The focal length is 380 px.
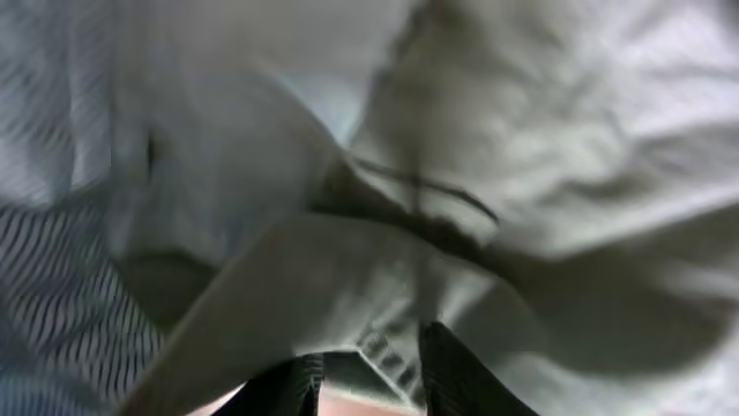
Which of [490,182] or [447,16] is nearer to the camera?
[447,16]

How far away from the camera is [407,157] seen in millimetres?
110

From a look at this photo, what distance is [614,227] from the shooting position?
13.2 cm

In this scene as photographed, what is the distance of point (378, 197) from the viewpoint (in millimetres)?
114

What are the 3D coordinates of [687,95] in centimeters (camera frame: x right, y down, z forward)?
(9.5, -3.4, 11.2)

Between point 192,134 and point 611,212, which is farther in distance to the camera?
point 611,212

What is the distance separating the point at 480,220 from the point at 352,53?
66 millimetres

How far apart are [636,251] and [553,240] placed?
3.3cm

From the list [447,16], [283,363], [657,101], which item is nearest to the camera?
[283,363]

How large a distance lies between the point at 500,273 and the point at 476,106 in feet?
0.203

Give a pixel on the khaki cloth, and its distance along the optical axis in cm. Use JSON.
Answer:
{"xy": [381, 138], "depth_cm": 10.6}

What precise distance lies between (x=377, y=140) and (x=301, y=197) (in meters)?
0.027

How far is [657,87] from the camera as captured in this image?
0.364 ft

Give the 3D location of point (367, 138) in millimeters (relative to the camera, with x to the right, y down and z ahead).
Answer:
(-1, -20, 105)

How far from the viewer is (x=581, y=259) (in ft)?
0.447

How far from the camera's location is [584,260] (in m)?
0.137

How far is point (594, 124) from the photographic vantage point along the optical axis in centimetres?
11.6

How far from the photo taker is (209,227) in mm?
108
